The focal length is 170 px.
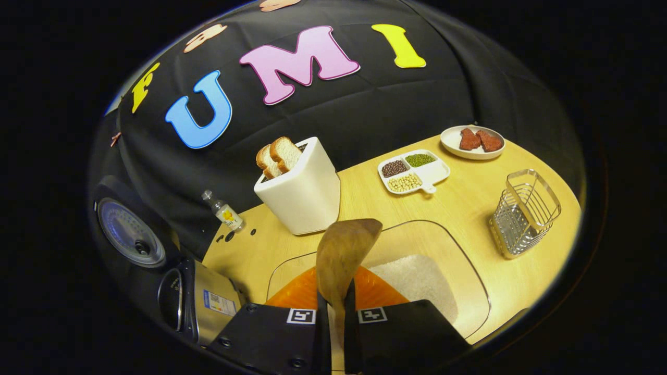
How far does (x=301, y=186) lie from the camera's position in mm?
282

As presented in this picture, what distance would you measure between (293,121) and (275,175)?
30.3 cm

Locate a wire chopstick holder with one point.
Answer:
[523, 213]

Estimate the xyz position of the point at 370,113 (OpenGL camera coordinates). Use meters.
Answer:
(0.125, 0.314, -0.517)

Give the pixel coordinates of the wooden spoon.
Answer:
(341, 255)

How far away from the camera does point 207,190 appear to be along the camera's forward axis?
0.422 m

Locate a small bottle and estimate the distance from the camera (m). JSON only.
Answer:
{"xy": [223, 211], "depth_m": 0.440}

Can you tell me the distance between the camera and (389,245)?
0.856 ft

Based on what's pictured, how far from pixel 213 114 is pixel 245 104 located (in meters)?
0.131

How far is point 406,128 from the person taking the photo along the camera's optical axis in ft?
1.855

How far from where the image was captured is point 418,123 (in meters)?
0.558

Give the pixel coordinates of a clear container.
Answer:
(471,271)

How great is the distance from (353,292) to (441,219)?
0.808 ft

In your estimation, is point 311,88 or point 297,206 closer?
point 297,206

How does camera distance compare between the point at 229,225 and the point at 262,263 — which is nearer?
the point at 262,263

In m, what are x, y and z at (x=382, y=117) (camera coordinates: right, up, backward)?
(0.172, 0.307, -0.531)

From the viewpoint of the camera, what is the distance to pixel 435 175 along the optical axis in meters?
0.329

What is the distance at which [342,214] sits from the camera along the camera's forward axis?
37.8cm

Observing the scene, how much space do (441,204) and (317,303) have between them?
0.300m

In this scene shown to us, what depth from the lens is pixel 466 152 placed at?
309 millimetres

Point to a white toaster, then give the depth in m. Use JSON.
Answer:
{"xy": [302, 192], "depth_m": 0.288}

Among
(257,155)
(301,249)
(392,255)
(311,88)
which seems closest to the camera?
(392,255)
